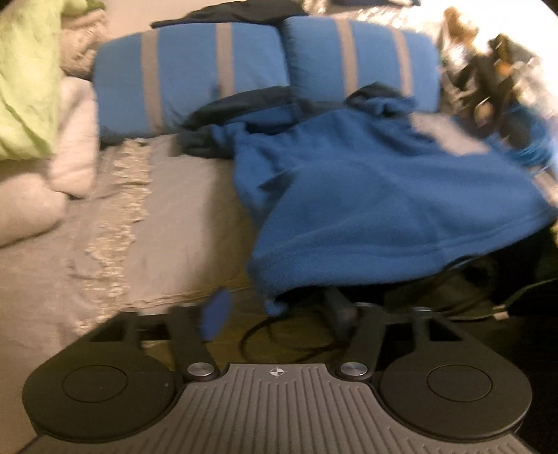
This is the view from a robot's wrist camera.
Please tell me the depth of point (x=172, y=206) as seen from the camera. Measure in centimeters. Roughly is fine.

around 40 cm

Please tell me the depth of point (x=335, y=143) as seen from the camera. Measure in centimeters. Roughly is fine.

around 48 cm

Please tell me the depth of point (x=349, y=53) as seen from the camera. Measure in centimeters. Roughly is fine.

around 57 cm

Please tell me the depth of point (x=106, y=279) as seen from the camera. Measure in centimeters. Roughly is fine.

around 29 cm

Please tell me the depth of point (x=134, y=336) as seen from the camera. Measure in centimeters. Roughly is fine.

around 7 cm

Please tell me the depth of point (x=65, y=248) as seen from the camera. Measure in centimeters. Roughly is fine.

around 34 cm

